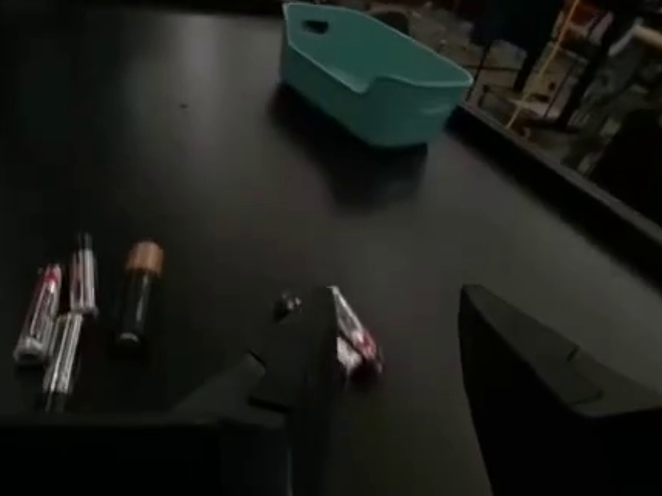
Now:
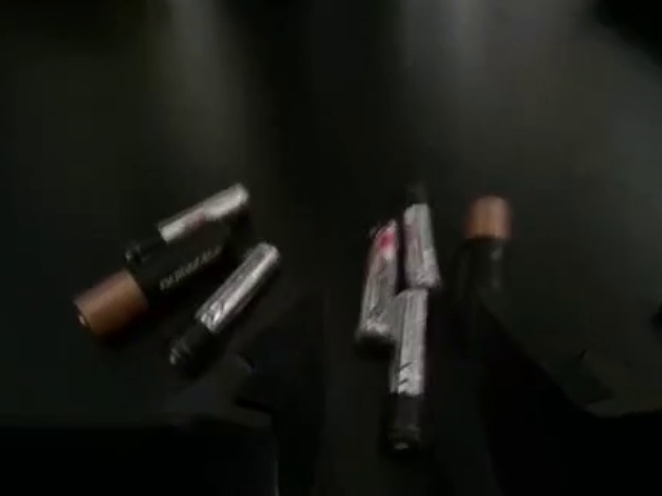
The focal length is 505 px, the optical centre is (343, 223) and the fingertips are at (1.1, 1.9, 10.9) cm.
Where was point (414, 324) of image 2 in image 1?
[70, 339]
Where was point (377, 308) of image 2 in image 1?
[37, 329]
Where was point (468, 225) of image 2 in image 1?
[126, 260]
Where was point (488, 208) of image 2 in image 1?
[145, 249]
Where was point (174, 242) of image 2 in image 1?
out of view
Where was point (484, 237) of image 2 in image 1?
[139, 270]
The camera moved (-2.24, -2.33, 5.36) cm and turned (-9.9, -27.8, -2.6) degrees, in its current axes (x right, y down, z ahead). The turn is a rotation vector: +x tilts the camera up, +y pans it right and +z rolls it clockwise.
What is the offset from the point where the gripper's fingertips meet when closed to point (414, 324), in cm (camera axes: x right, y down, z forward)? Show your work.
Match in image 1: (70, 339)
Lens distortion: small
With the camera's turn undone = (70, 339) rotated by (9.9, 27.8, 2.6) degrees = (338, 234)
Parallax in y = 234 - 324 = -90 px
Pixels from centre = 234 - 223 = 11 px
Depth = (focal length * move down - pixels from centre * move ahead) / parallax = (505 * (-2.33) - 11 * 5.36) / (-90) = (-1176.65 - 58.96) / (-90) = -1235.61 / (-90) = 13.7 cm
Right of the camera = (x - centre x) * depth / focal length = (414 - 343) * 13.7 / 505 = 1.9 cm
Down from the camera = (y - centre y) * depth / focal length = (324 - 223) * 13.7 / 505 = 2.7 cm
From the fingertips = (right, down, depth) - fingertips = (1.9, 2.7, 13.7) - (1.1, 1.9, 10.9) = (0.8, 0.8, 2.8) cm
Is that point where the fingertips would close? no
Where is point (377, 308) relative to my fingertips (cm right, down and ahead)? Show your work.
Match in image 1: (37, 329)
Lens distortion: small
With the camera's turn undone = (37, 329) rotated by (9.9, 27.8, 2.6) degrees = (314, 223)
Parallax in y = 223 - 308 = -85 px
Pixels from centre = 223 - 223 = 0 px
Depth = (focal length * move down - pixels from centre * move ahead) / parallax = (505 * (-2.33) - 0 * 5.36) / (-85) = (-1176.65 - 0) / (-85) = -1176.65 / (-85) = 13.8 cm
Right of the camera = (x - centre x) * depth / focal length = (377 - 343) * 13.8 / 505 = 0.9 cm
Down from the camera = (y - centre y) * depth / focal length = (308 - 223) * 13.8 / 505 = 2.3 cm
From the fingertips = (right, down, depth) - fingertips = (0.9, 2.3, 13.8) - (1.1, 1.9, 10.9) = (-0.2, 0.4, 2.9) cm
Is that point where the fingertips would close? no
